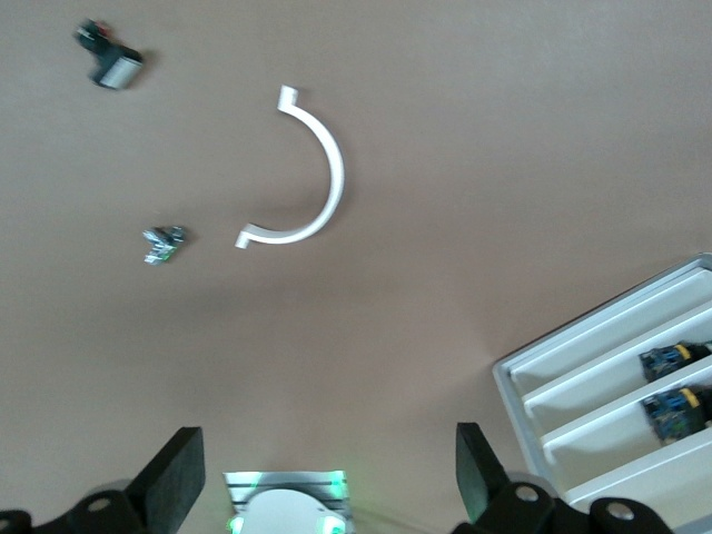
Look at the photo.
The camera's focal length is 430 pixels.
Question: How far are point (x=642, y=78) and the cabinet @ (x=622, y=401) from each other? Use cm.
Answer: 32.5

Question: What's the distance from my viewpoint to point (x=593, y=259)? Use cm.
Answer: 51.1

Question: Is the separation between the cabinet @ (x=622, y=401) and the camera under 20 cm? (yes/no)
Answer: no

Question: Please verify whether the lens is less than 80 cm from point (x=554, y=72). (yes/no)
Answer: yes

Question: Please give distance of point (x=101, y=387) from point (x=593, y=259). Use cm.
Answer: 71.0

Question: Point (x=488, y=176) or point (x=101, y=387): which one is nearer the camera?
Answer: point (x=488, y=176)

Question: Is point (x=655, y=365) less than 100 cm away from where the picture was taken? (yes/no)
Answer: yes

